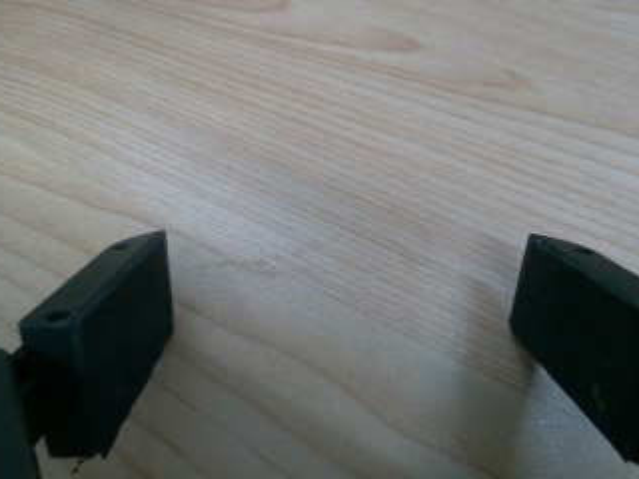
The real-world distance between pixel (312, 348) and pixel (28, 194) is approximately 3.5 inches.
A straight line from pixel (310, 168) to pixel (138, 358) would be 2.7 inches long.
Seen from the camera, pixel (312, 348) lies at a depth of 3.9 inches.
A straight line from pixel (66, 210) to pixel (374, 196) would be 3.3 inches long.
